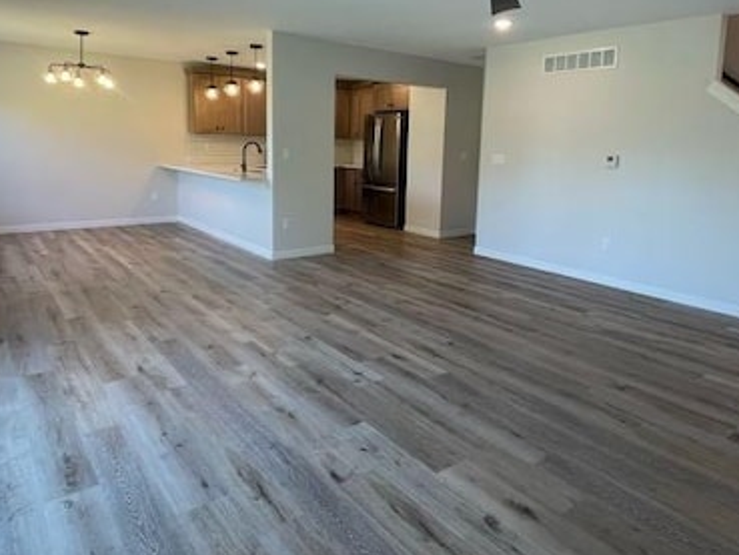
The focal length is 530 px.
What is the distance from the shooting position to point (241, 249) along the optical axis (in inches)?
257

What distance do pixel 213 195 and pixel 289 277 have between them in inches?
102

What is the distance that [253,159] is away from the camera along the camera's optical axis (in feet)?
29.3

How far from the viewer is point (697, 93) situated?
431 cm

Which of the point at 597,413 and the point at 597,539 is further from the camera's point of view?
the point at 597,413

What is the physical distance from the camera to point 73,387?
121 inches

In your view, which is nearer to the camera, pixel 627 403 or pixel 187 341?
pixel 627 403

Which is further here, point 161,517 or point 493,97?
point 493,97

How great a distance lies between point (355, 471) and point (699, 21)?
4.46m

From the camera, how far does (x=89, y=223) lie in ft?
25.2

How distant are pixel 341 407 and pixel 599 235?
3.59 m

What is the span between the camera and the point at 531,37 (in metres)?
5.25

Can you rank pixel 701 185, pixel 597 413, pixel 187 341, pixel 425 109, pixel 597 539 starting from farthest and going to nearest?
pixel 425 109 > pixel 701 185 > pixel 187 341 > pixel 597 413 > pixel 597 539

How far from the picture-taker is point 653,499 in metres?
2.24

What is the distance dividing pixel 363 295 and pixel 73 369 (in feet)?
7.58

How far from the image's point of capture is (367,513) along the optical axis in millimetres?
2141

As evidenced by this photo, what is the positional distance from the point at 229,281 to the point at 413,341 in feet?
7.15

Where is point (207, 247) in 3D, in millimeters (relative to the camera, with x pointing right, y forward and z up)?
(-1978, 6619, 408)

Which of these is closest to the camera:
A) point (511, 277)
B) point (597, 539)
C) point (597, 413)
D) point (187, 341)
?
point (597, 539)

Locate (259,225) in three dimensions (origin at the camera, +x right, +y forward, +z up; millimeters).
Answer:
(-1276, 6256, 644)

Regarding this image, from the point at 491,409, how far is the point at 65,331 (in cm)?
296

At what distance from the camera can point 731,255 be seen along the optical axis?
4393mm

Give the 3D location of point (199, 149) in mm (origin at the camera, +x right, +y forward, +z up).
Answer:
(-2678, 8335, 2067)
